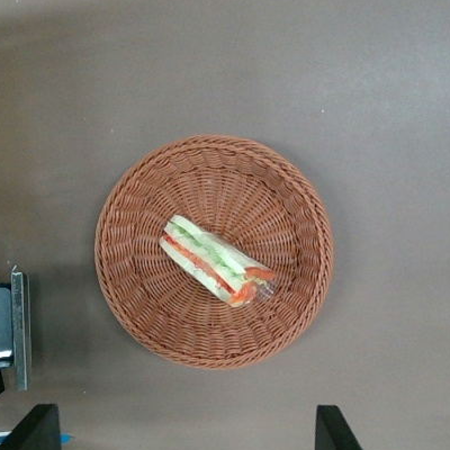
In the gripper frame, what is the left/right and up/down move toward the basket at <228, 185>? 0.021 m to the right / 0.096 m up
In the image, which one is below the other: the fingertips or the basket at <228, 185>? the fingertips
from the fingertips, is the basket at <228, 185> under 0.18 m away no
